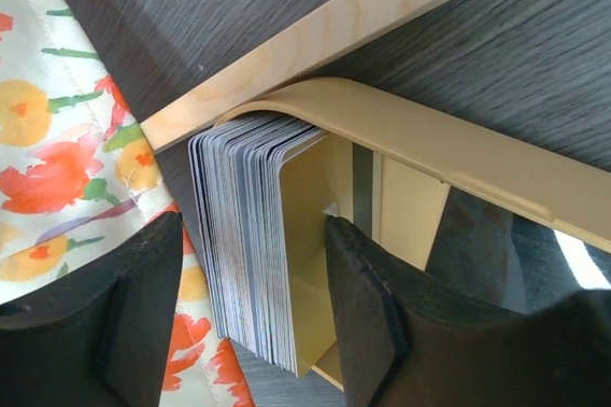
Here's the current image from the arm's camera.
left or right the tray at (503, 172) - right
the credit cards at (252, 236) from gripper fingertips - 0.6 centimeters
